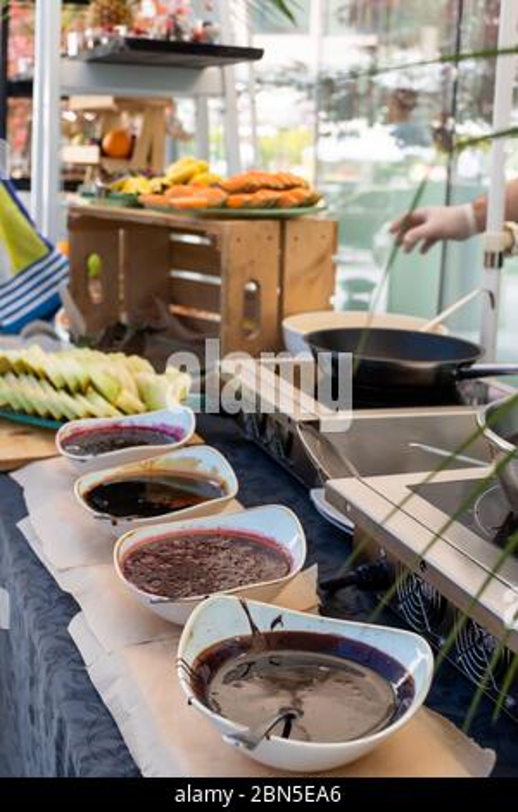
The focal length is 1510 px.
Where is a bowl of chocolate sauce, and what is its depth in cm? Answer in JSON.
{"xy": [301, 679], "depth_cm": 129.9}
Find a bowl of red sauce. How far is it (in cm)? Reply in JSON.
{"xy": [211, 560], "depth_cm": 147.7}
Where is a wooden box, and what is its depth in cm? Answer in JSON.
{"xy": [201, 272], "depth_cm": 268.9}
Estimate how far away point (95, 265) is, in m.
2.732
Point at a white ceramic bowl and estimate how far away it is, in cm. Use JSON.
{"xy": [263, 615], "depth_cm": 134.8}
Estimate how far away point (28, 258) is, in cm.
258.1
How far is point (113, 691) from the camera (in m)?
1.358
